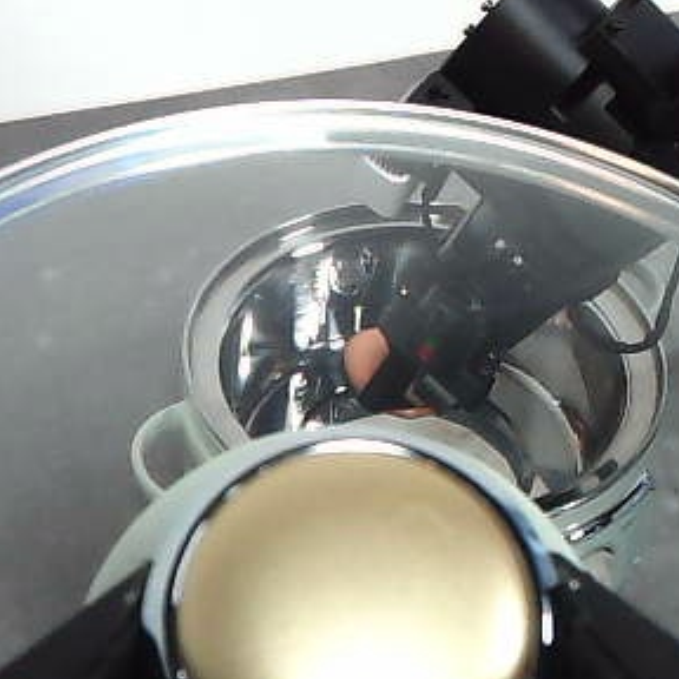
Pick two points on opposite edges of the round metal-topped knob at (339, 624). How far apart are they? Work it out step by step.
Actual size ≈ 3.6 cm
Edges: (173, 624), (538, 624)
Size in the image = 538 − 173 = 365 px
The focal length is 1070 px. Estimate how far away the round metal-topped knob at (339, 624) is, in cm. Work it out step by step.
Depth = focal length × actual size / size in the image = 1070 × 3.6 / 365 = 10.6 cm
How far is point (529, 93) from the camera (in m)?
0.367
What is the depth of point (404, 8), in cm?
94.9
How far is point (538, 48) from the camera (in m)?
0.359
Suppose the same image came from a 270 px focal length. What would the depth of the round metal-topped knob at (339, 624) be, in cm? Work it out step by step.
Depth = focal length × actual size / size in the image = 270 × 3.6 / 365 = 2.7 cm
